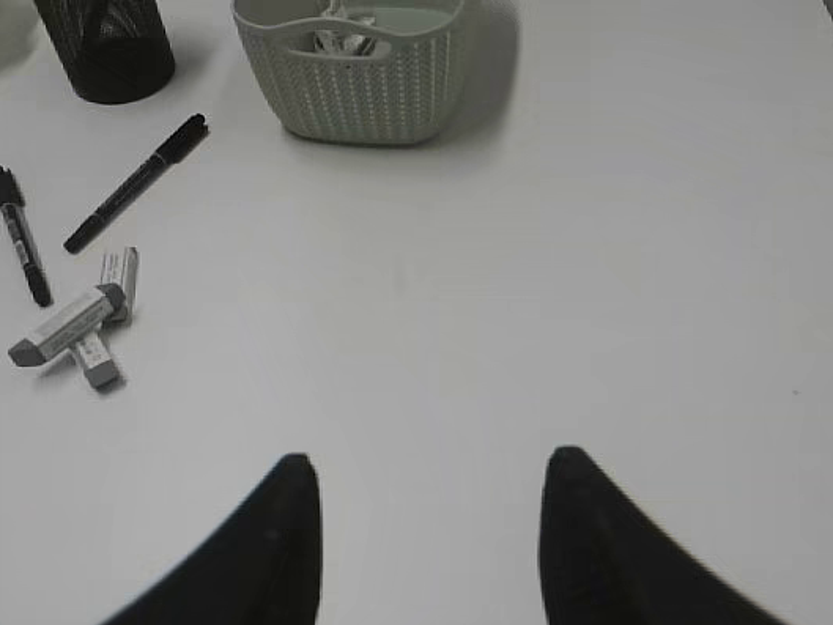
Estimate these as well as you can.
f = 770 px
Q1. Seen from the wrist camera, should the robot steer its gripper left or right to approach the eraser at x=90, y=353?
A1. left

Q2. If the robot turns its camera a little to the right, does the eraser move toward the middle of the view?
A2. no

